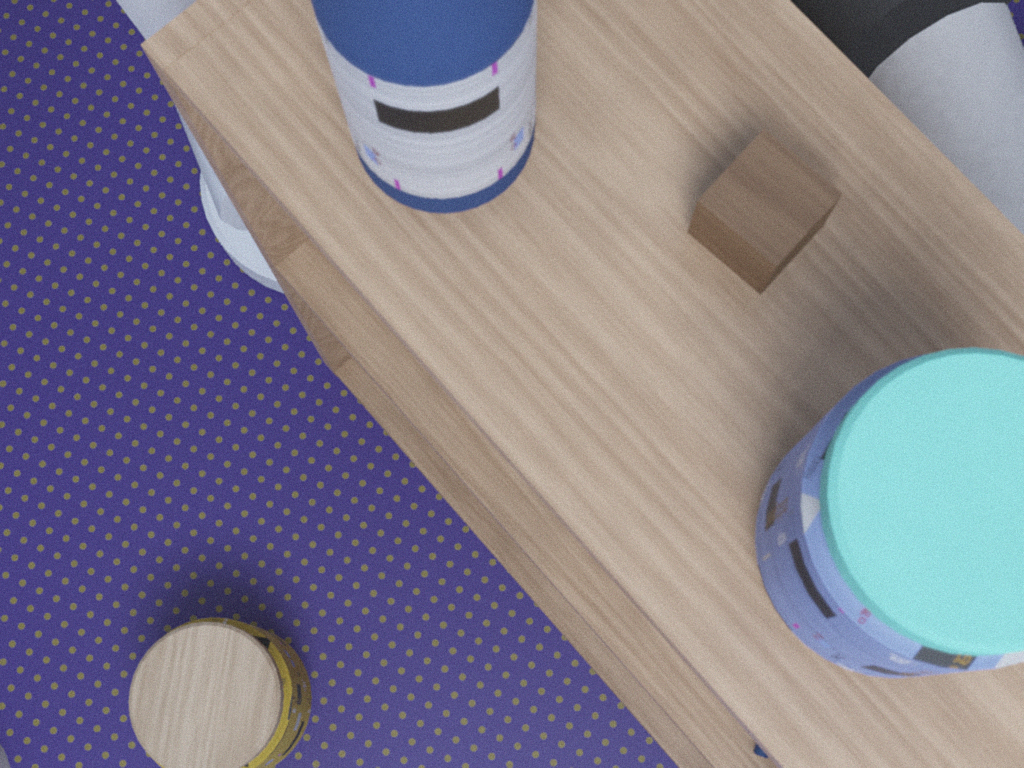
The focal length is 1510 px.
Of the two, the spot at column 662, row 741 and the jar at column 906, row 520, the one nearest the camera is the jar at column 906, row 520.
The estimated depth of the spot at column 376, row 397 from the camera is 93.3 cm.
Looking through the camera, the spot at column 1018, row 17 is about 99.5 cm away.
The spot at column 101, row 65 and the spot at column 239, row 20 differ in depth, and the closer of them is the spot at column 239, row 20.
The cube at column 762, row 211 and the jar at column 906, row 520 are 12.8 cm apart.
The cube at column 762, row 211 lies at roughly 45.4 cm from the camera.
